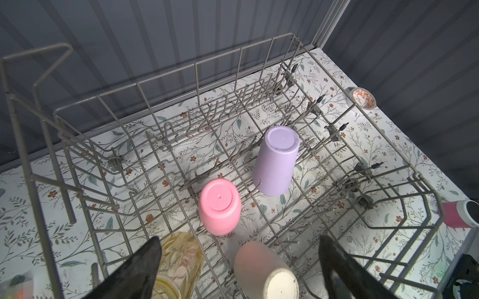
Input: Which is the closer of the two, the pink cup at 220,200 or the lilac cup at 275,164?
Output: The pink cup
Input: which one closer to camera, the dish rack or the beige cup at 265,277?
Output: The beige cup
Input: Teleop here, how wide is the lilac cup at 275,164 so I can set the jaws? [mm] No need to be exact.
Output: 66 mm
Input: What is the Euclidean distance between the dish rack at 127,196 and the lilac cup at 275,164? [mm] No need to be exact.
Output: 324 mm
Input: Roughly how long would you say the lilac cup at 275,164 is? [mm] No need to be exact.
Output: 141 mm
